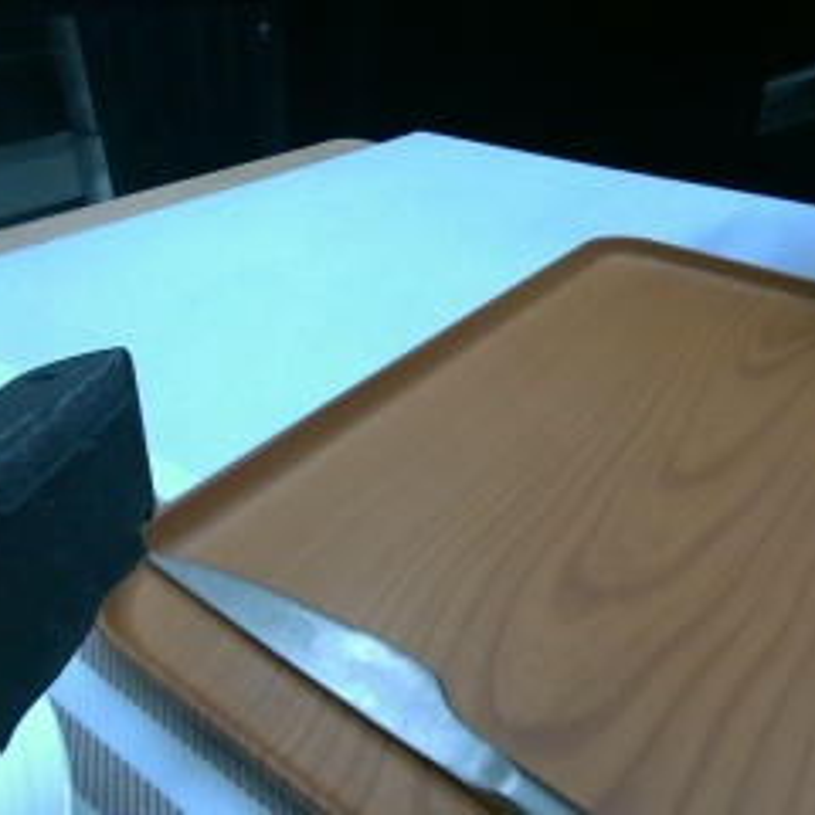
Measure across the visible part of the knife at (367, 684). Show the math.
True size: about 1.9 cm
Opposite edges: (352, 708), (392, 649)
Size in the image = sqrt((392 - 352)^2 + (708 - 649)^2) = 71 px
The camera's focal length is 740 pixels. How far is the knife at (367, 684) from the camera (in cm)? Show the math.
Depth = focal length * true size / size in the image = 740 * 1.9 / 71 = 19.8 cm
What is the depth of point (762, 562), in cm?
24.0
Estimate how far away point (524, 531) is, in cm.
24.6
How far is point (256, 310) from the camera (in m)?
0.387
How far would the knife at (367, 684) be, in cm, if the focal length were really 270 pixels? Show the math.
Depth = focal length * true size / size in the image = 270 * 1.9 / 71 = 7.2 cm
